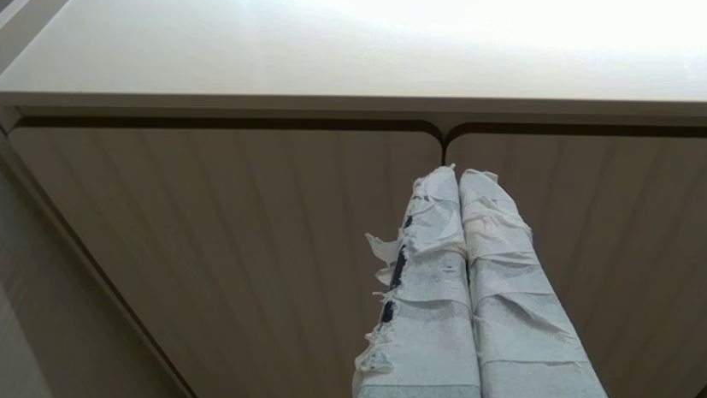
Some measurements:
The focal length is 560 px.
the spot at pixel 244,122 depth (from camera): 20.4 in
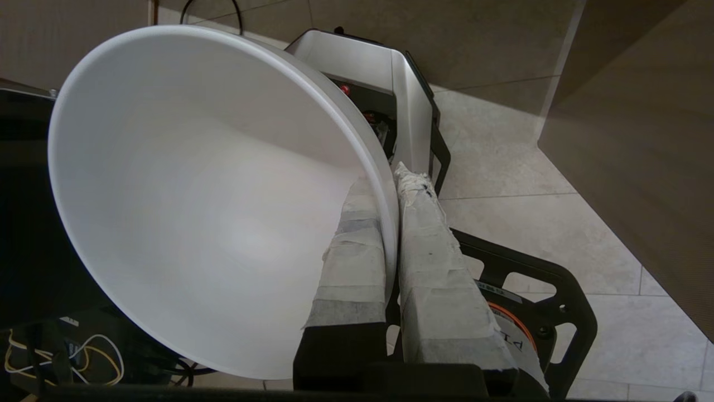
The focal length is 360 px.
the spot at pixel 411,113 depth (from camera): 34.3 in
